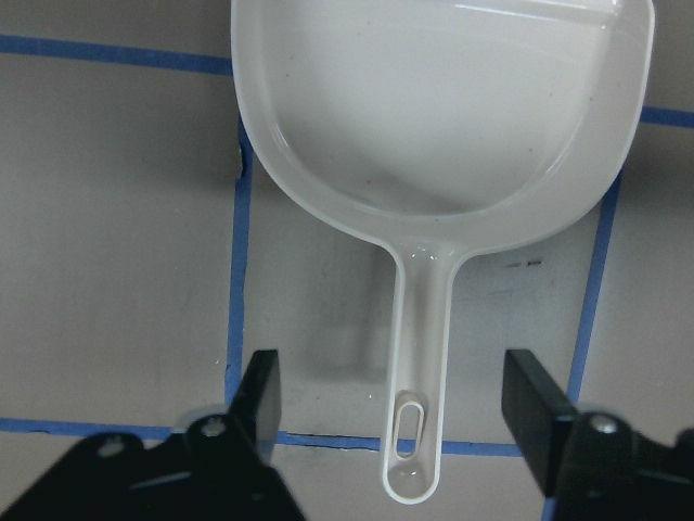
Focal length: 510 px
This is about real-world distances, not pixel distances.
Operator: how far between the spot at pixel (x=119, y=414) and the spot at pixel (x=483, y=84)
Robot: Around 12.9 inches, point to point.
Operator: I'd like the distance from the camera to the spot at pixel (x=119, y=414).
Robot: Estimated at 13.7 inches.
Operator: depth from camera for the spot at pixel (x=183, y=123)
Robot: 12.4 inches, roughly.
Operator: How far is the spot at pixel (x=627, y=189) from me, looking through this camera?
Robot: 13.3 inches, roughly.
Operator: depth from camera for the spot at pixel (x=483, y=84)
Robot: Somewhere near 12.6 inches.
